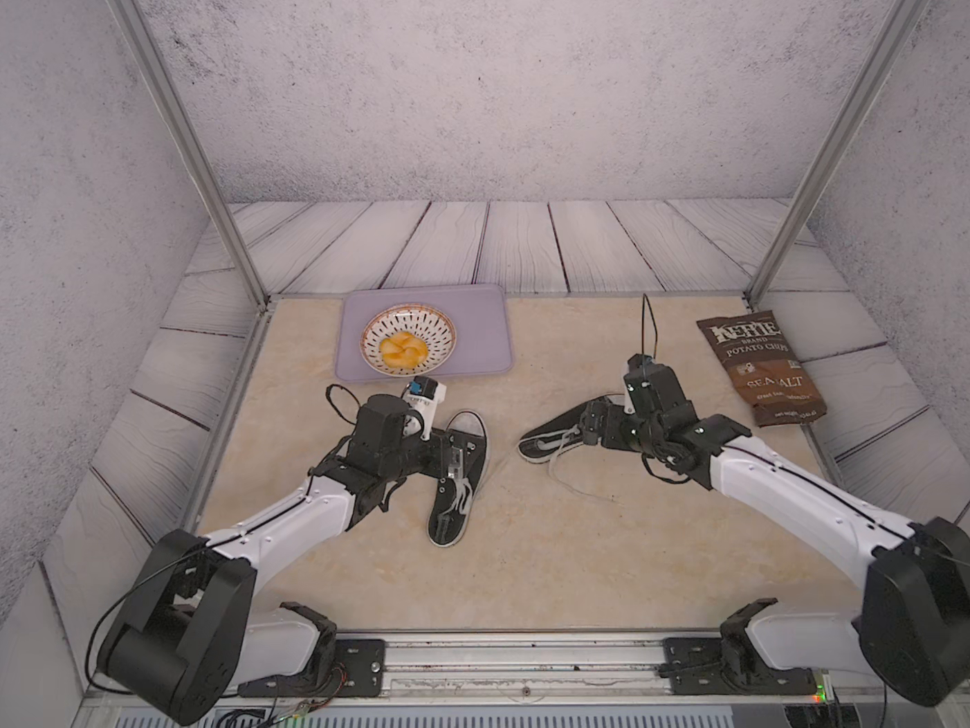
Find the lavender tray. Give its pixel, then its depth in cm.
(388, 333), 114.5 cm
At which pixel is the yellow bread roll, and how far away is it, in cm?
(403, 350), 108.1 cm
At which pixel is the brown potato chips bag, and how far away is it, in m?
(753, 346), 1.097 m
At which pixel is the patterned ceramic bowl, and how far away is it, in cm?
(407, 339), 110.4 cm
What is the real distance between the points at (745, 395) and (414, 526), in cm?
69.0
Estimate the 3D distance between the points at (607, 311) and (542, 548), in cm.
57.3
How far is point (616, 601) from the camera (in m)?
0.811
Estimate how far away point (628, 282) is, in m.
1.250
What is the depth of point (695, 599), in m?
0.809
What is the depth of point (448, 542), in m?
0.837
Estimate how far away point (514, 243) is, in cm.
115.2
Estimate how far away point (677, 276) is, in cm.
123.7
